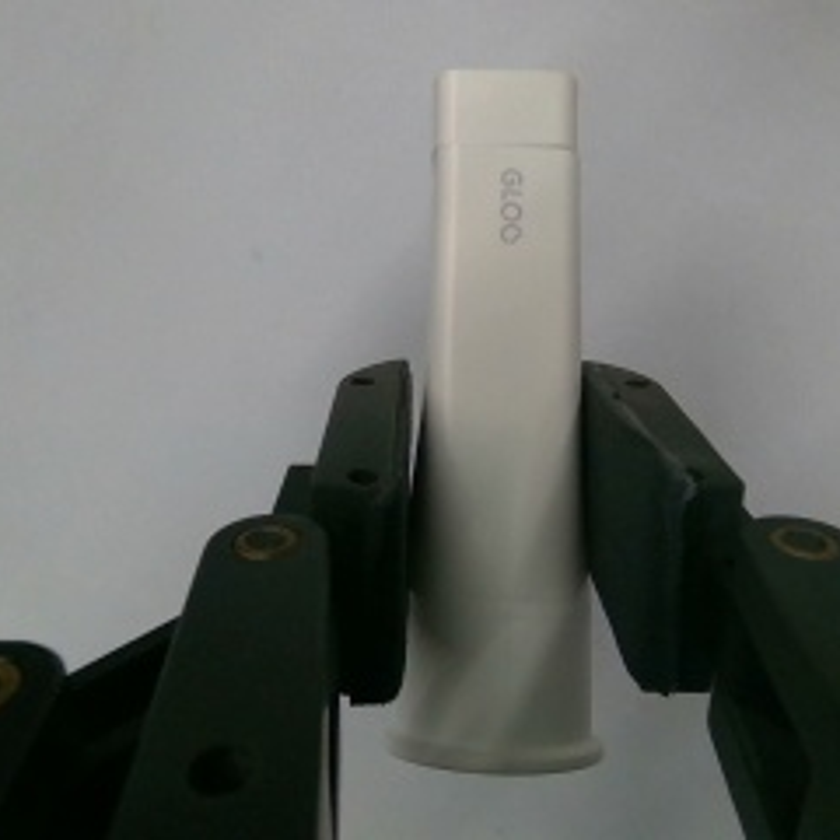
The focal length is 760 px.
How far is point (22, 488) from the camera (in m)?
0.194
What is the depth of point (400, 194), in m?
0.181
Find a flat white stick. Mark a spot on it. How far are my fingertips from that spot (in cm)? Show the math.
Where the fingertips would meet: at (513, 464), depth ≈ 11.2 cm
Flat white stick: at (502, 264), depth ≈ 8.5 cm
Ahead = object depth - fingertip depth = 8.5 - 11.2 = -2.7 cm
Right of the fingertips ≈ -0.4 cm
Down from the fingertips ≈ -2.4 cm
Total distance = sqrt(ahead^2 + right^2 + down^2) = sqrt((-2.7)^2 + (-0.4)^2 + (-2.4)^2) = 3.6 cm
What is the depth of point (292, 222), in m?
0.188
